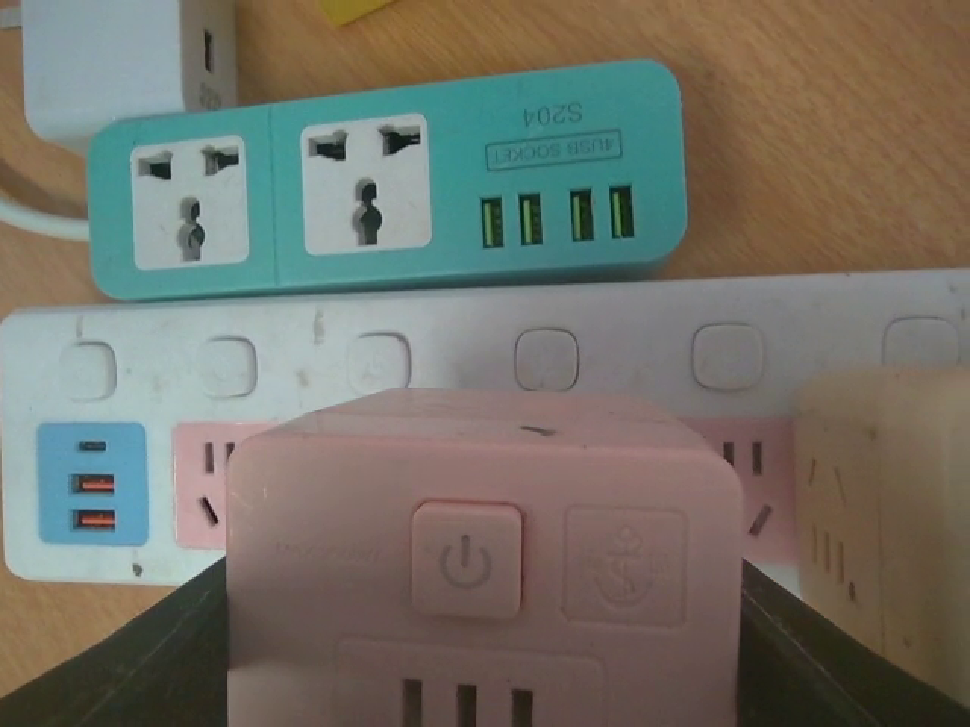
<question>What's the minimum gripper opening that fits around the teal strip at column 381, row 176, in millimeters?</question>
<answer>Approximately 50 millimeters.</answer>
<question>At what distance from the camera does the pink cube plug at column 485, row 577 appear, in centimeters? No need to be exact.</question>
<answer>It's 6 centimeters away.</answer>
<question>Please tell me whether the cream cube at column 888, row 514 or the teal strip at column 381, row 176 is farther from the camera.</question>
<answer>The teal strip is further.</answer>
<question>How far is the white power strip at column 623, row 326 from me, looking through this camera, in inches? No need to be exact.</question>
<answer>I'd say 6 inches.</answer>
